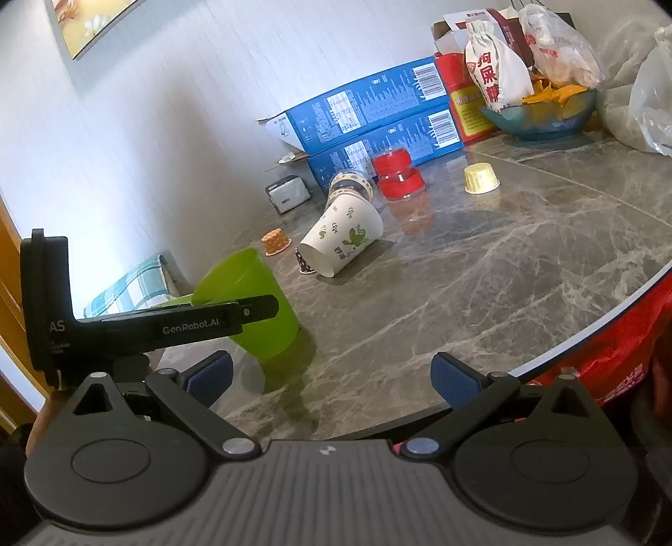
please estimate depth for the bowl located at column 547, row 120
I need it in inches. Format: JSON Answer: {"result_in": 14.6}
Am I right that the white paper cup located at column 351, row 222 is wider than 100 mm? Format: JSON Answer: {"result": false}
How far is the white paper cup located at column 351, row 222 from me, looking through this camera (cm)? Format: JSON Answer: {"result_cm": 34.0}
